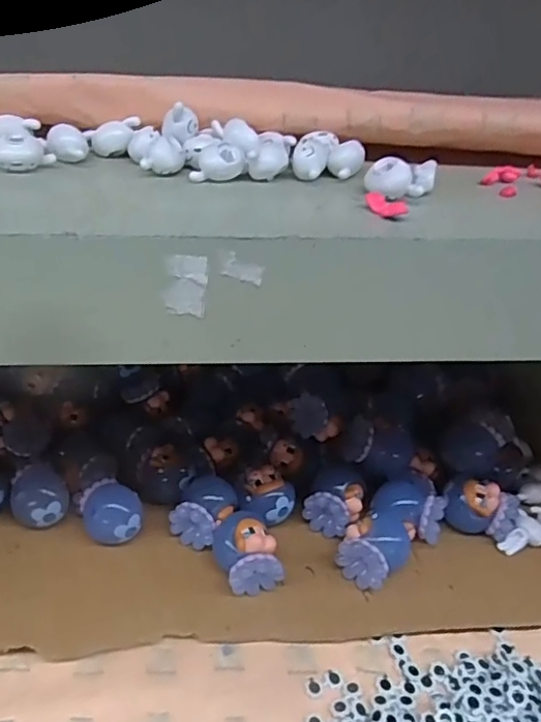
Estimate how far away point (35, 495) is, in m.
0.419
